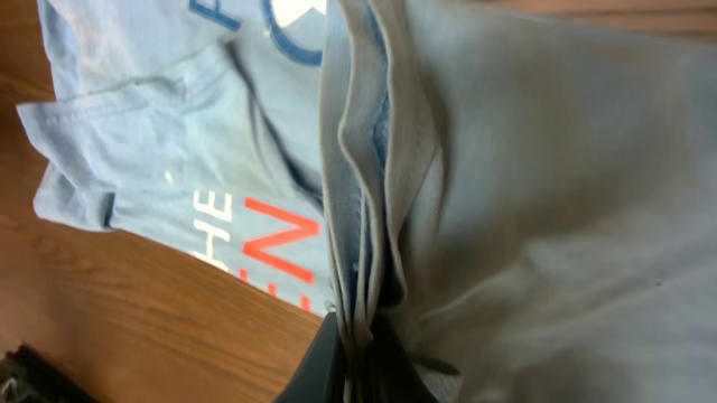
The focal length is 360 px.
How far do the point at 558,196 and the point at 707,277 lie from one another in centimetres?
6.2

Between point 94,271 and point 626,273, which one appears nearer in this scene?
point 626,273

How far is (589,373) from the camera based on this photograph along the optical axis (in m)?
0.178

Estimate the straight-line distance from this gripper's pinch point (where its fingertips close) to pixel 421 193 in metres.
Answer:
0.088

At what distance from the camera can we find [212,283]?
0.925ft

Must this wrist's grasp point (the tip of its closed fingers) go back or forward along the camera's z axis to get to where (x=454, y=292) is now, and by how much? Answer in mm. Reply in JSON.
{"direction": "forward", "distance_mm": 83}

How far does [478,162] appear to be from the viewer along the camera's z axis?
6.41 inches

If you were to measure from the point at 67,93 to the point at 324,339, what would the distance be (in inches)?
11.62

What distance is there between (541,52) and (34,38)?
375mm

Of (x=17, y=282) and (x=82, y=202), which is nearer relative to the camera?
(x=82, y=202)

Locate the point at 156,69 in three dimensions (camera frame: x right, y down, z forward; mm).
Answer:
(-123, -80, 223)

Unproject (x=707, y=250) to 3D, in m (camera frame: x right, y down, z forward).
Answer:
(0.136, 0.019, 0.139)

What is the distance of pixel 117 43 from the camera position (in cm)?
22.8

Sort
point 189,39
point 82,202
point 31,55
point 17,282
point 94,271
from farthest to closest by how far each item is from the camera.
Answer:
point 17,282
point 94,271
point 31,55
point 82,202
point 189,39

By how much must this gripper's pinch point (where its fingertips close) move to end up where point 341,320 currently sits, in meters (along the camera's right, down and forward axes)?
(-0.003, -0.006, -0.009)

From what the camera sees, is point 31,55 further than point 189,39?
Yes

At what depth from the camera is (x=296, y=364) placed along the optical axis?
26.6 cm

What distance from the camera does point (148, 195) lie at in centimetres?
26.9

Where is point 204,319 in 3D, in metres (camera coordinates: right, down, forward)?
(-0.125, 0.099, 0.299)

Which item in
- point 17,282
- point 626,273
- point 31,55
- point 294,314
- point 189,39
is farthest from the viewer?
point 17,282

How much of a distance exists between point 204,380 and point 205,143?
0.733ft

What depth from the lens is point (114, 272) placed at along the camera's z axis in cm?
34.1

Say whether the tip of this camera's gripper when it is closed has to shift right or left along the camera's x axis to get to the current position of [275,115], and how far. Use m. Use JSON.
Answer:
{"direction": "left", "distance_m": 0.045}

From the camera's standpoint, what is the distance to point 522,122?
15.3 cm

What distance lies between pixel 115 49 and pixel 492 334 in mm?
280

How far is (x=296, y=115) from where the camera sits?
200mm

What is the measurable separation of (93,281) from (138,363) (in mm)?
95
